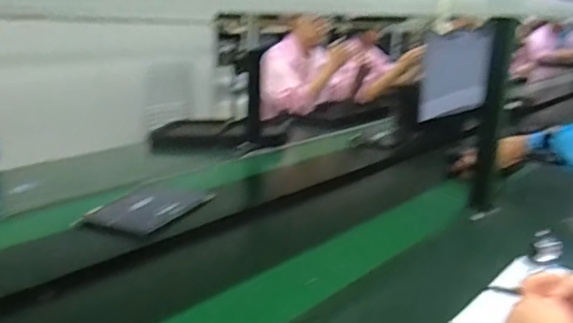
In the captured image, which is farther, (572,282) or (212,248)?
(212,248)

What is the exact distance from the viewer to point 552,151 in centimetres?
117.8

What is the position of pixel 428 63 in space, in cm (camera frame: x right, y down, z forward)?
(42.8, -29.5, 155.9)

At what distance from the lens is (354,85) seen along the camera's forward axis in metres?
2.300

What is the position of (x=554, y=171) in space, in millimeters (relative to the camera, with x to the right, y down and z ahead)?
(681, 24, 1318)

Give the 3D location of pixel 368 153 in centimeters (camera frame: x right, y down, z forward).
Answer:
(33.3, -3.4, 209.9)

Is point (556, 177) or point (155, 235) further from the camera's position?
point (556, 177)

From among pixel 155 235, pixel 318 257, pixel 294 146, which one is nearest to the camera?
pixel 318 257

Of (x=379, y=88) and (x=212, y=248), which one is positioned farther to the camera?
(x=379, y=88)

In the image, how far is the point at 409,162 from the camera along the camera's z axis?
1.451 metres

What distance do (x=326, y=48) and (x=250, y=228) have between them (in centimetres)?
133.2

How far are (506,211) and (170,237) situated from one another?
34.46 inches

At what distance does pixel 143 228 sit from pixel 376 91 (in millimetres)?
1691

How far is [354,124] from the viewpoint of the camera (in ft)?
6.415

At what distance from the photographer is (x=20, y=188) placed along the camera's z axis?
1252 mm

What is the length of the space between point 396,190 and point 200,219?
0.550m

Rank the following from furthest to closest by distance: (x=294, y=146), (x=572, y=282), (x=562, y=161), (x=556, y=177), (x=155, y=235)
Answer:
(x=294, y=146) → (x=556, y=177) → (x=562, y=161) → (x=155, y=235) → (x=572, y=282)

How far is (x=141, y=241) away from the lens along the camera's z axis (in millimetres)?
967

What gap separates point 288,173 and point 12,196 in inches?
28.23

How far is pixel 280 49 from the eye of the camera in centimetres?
212.3

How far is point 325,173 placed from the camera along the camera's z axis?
161.6 cm

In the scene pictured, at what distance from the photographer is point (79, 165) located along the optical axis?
4.923ft

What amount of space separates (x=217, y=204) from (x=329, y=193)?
0.973ft
